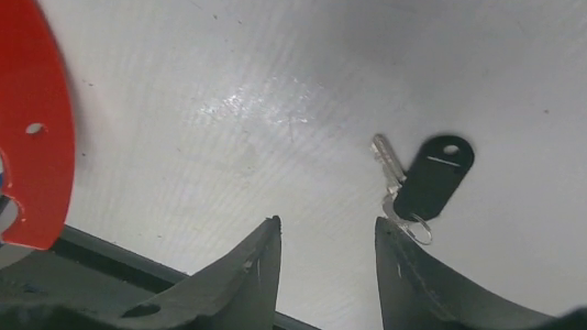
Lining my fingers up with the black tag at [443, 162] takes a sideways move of 46 mm right.
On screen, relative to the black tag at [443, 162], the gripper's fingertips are lower.
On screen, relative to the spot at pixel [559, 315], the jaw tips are higher.
